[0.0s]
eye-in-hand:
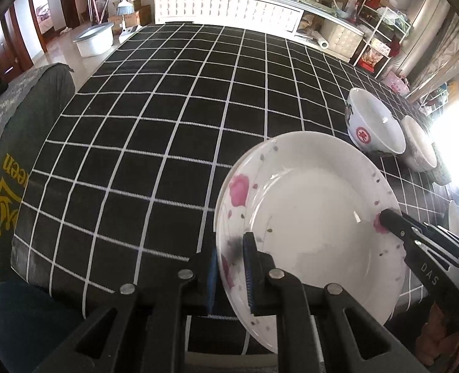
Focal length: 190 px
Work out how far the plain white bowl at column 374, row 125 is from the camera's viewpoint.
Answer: ~0.221 m
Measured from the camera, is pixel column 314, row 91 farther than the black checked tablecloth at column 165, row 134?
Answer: Yes
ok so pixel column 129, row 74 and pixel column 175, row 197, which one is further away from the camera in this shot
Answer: Pixel column 129, row 74
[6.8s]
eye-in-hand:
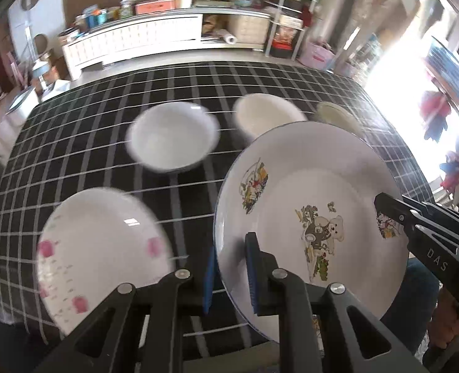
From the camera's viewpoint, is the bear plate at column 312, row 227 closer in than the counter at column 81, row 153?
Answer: Yes
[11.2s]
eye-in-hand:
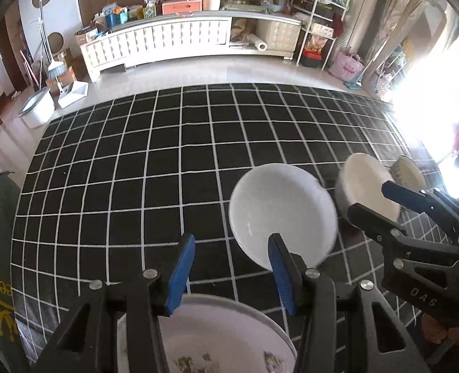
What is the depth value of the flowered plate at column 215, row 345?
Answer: ~0.135 m
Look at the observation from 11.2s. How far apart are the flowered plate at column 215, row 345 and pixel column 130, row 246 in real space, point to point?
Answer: ~0.145 m
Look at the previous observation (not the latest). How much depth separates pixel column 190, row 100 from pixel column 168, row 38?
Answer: ~0.756 m
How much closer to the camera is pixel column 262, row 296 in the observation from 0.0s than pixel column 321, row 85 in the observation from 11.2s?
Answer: 1.145 m
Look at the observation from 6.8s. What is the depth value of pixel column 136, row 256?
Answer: ~0.176 m
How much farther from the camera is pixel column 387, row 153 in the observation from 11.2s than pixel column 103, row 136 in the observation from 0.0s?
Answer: 0.136 m
